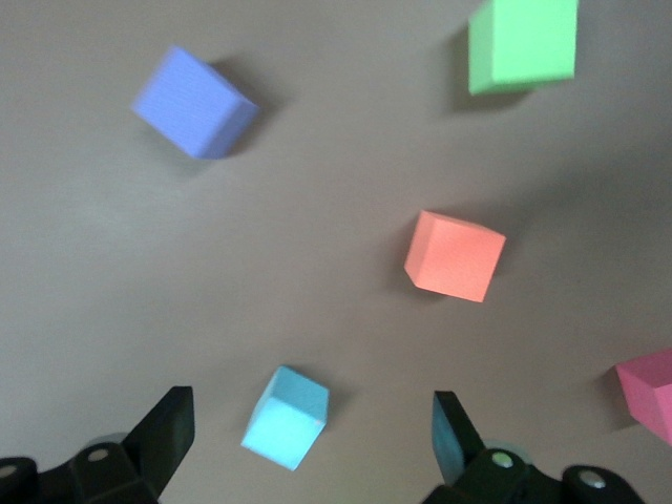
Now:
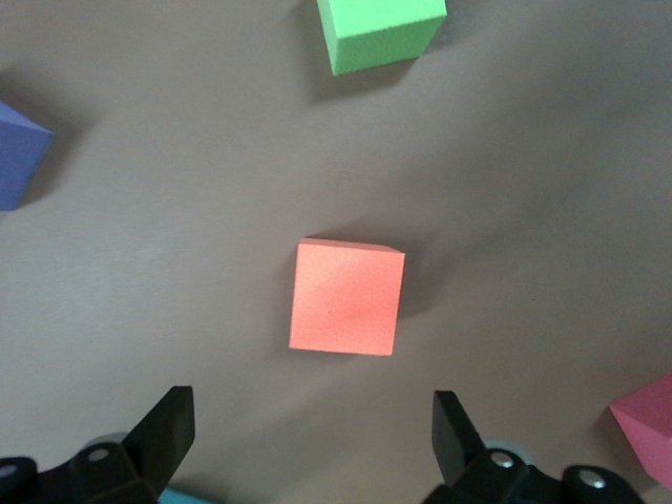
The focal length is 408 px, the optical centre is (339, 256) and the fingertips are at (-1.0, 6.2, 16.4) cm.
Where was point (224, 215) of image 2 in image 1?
[368, 184]
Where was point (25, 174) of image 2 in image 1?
[233, 134]
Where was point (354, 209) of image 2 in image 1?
[464, 195]
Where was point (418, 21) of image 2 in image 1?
[552, 79]
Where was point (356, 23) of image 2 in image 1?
[509, 74]
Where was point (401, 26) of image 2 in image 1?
[538, 80]
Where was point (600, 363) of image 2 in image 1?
[616, 334]
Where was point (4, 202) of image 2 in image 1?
[216, 152]
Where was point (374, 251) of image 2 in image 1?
[482, 230]
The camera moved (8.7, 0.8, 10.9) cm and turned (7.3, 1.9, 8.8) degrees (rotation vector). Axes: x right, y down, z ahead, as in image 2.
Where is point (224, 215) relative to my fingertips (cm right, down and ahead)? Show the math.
Same point in image 1: (368, 184)
Lens distortion: small
With the camera's turn undone = (368, 184) rotated by (-7.3, -1.9, -8.8) degrees = (347, 234)
Shift in x = 347 − 224 = 123 px
Pixels from centre = 347 − 339 = 8 px
Depth = (focal length × move right − pixels from centre × move ahead) ÷ shift = (408 × 8.7 − 8 × 10.9) ÷ 123 = (3549.6 − 87.2) ÷ 123 = 3462.4 ÷ 123 = 28.1 cm
Right of the camera = (x − centre x) × depth ÷ focal length = (224 − 339) × 28.1 ÷ 408 = -7.9 cm
Down from the camera = (y − centre y) × depth ÷ focal length = (215 − 256) × 28.1 ÷ 408 = -2.8 cm
From the fingertips = (right, down, depth) − fingertips = (-7.9, -2.8, 28.1) − (-1.0, 6.2, 16.4) = (-6.9, -9.0, 11.7) cm
Between the fingers? no
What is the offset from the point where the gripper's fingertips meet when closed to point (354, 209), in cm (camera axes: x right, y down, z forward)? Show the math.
Same point in image 1: (464, 195)
Lens distortion: small
With the camera's turn undone = (464, 195) rotated by (-7.3, -1.9, -8.8) degrees = (441, 231)
Shift in x = 441 − 354 = 87 px
Pixels from centre = 441 − 339 = 102 px
Depth = (focal length × move right − pixels from centre × move ahead) ÷ shift = (408 × 8.7 − 102 × 10.9) ÷ 87 = (3549.6 − 1111.8) ÷ 87 = 2437.8 ÷ 87 = 28.0 cm
Right of the camera = (x − centre x) × depth ÷ focal length = (354 − 339) × 28.0 ÷ 408 = 1.0 cm
Down from the camera = (y − centre y) × depth ÷ focal length = (209 − 256) × 28.0 ÷ 408 = -3.2 cm
From the fingertips = (right, down, depth) − fingertips = (1.0, -3.2, 28.0) − (-1.0, 6.2, 16.4) = (2.0, -9.4, 11.6) cm
Between the fingers? no
